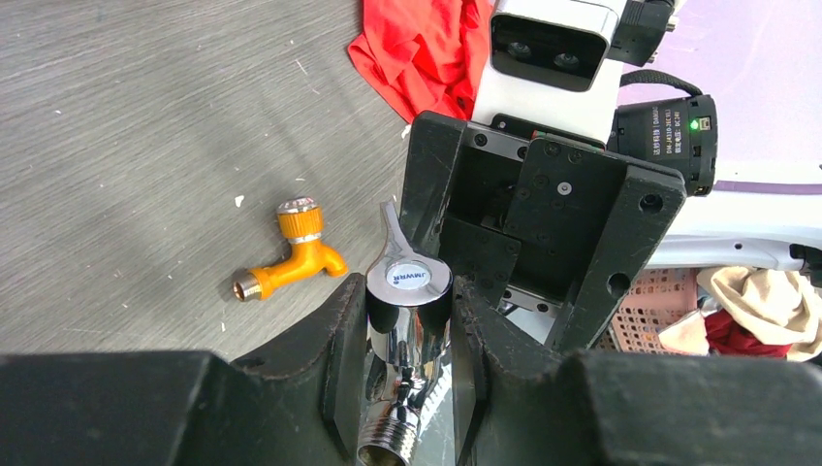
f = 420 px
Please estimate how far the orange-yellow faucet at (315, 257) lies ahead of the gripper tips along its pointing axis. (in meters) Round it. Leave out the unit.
0.15

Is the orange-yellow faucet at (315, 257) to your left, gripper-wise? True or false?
true

